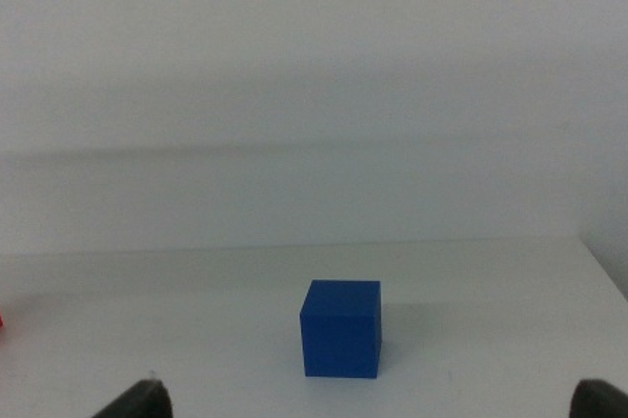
Side to side, the width of the blue cube is about 5 cm.
